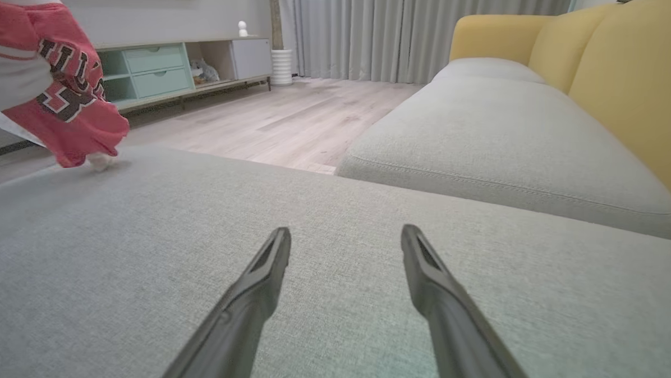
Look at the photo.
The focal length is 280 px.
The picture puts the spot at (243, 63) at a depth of 256.7 cm.
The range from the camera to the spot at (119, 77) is 173.5 cm.
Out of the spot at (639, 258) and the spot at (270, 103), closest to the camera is the spot at (639, 258).
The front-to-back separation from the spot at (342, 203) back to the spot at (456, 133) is 25.0 cm.
